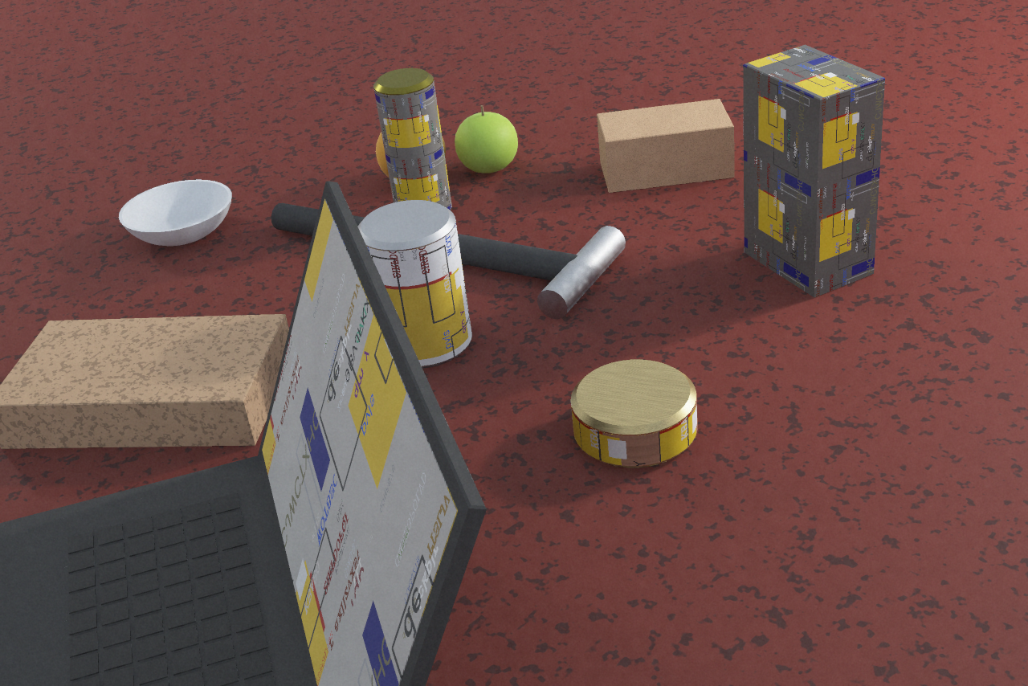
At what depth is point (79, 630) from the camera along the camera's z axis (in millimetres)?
765

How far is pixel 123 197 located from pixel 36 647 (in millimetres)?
643

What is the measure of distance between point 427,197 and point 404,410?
1.873ft

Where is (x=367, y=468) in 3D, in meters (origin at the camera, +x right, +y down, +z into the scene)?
(-0.075, 0.064, 0.660)

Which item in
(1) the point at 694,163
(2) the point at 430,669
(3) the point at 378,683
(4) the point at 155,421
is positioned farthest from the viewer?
(1) the point at 694,163

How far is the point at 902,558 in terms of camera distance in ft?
2.502

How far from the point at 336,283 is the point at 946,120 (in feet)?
2.441

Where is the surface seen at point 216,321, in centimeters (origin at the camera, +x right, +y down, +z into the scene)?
(-23.0, -1.6, 99.5)

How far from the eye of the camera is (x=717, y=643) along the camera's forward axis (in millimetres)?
722

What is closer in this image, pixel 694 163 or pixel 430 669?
pixel 430 669

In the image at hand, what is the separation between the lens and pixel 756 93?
0.986 meters

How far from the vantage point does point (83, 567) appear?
81.2 centimetres

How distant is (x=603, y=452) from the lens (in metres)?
0.855

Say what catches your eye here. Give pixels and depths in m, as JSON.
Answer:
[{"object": "can", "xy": [422, 275], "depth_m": 0.937}, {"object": "box", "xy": [144, 382], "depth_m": 0.933}]

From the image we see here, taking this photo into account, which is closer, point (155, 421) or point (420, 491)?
point (420, 491)

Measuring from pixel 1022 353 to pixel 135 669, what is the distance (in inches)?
24.99

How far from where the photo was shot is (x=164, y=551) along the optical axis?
2.679 ft

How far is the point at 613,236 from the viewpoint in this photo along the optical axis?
107.7cm
